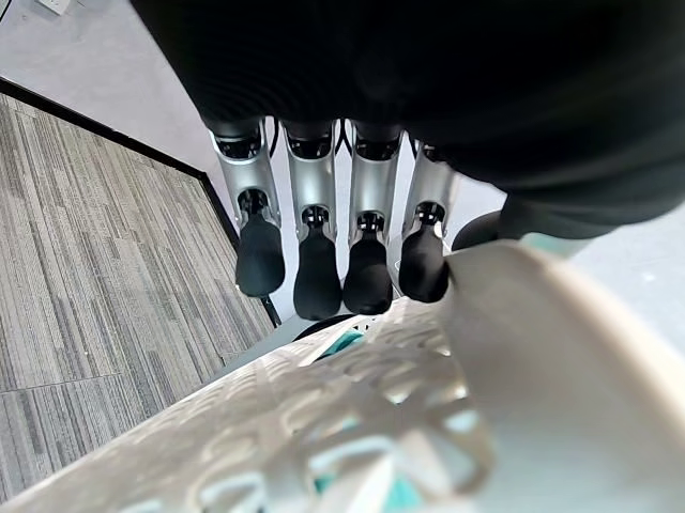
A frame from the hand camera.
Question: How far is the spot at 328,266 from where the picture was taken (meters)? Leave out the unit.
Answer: 0.13

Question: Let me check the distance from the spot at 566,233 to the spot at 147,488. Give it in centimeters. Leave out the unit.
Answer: 17

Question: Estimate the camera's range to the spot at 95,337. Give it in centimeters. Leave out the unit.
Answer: 76

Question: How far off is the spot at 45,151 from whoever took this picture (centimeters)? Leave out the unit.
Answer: 94

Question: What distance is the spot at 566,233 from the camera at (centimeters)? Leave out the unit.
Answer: 9

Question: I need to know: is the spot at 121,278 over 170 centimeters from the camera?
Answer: No

